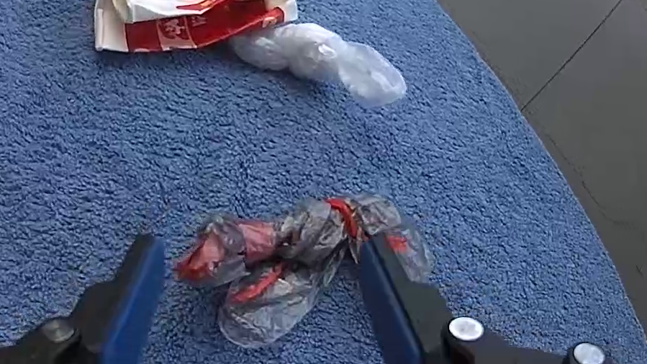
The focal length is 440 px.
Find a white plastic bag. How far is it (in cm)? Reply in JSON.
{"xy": [309, 50], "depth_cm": 26.2}
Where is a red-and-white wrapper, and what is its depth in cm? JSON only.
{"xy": [145, 11], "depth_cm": 22.3}
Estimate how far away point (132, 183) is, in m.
0.197
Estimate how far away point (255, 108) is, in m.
0.253
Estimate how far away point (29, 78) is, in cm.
21.1
